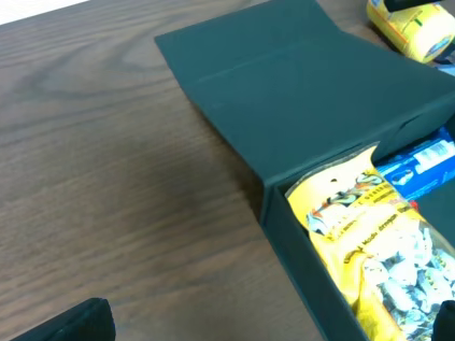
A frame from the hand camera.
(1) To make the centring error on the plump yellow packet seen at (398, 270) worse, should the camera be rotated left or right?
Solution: left
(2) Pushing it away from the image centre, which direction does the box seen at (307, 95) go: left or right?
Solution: right
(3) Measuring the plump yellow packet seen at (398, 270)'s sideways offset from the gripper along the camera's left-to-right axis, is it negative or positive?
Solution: positive
